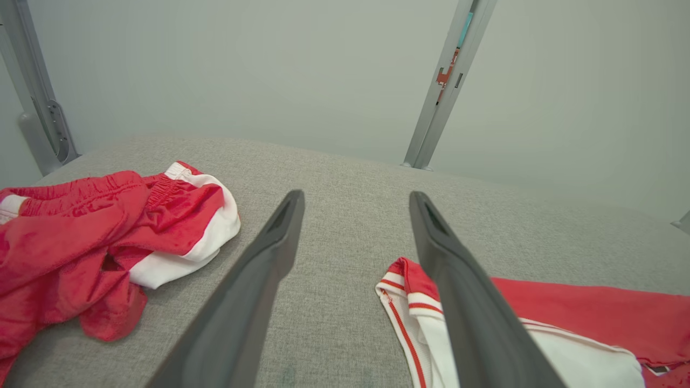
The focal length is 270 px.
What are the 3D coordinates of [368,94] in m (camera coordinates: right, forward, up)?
(0.062, 0.651, 0.224)

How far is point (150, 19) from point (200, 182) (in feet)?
1.826

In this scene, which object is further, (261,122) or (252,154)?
(261,122)

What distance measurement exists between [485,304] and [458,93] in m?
0.687

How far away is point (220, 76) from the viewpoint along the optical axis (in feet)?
2.080

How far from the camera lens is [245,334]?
6.0 centimetres

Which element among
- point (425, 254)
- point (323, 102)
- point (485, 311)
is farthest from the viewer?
point (323, 102)

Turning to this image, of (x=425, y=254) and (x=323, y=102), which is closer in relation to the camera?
(x=425, y=254)

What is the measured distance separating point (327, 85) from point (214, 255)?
53.2cm

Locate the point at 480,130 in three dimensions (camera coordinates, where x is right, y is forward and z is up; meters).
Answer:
(0.364, 0.697, 0.145)

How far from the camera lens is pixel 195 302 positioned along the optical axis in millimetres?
180

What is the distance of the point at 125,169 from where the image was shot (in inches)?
11.61

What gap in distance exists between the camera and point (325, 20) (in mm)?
568

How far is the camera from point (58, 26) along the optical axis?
57.3 centimetres

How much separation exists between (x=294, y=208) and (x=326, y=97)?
0.608 m

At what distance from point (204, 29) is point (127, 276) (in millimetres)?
614

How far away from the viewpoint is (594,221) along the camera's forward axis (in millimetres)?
399

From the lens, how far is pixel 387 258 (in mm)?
243

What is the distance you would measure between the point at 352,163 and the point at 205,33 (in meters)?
0.483

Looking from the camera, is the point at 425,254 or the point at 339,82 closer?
the point at 425,254

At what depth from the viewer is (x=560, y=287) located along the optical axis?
24.1cm

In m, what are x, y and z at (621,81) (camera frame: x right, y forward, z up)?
(0.690, 0.617, 0.258)

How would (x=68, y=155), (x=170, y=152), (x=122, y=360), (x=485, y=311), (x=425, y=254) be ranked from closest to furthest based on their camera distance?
(x=485, y=311), (x=425, y=254), (x=122, y=360), (x=170, y=152), (x=68, y=155)
